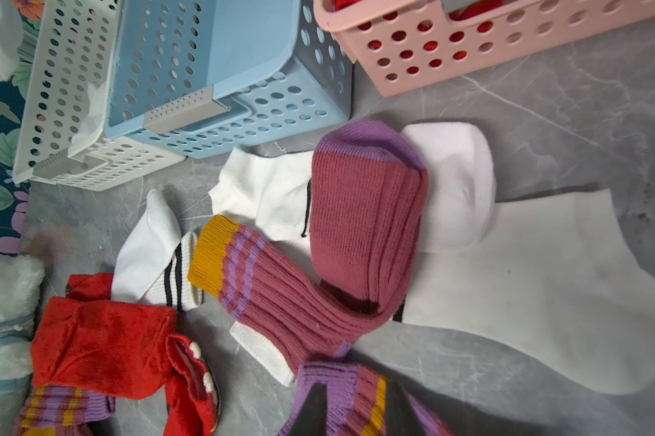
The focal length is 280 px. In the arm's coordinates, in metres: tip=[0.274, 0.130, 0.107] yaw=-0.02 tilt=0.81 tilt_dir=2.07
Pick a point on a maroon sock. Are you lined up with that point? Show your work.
Maroon sock: at (367, 432)
Going straight down, the gripper lands at: (421, 353)
Gap right in the picture ≈ -0.034 m
Gap up in the picture ≈ -0.045 m
Picture right, in the arm's axes = (cos(yaw), sin(yaw)) = (cos(-0.02), sin(-0.02)) = (1.000, -0.020)
Picture up, in the arm's axes = (-sin(yaw), cos(yaw)) = (0.020, 1.000)
Move = gap right × picture right + gap up × picture up = -0.034 × (1.000, -0.020) + (-0.045) × (0.020, 1.000) = (-0.035, -0.044) m
Goal = tip + move = (0.274, 0.130) + (-0.035, -0.044) = (0.239, 0.086) m
Distance to move = √((-0.035)² + (-0.044)²) = 0.056 m
Lined up (within 0.02 m)? 0.056 ≥ 0.02, so no
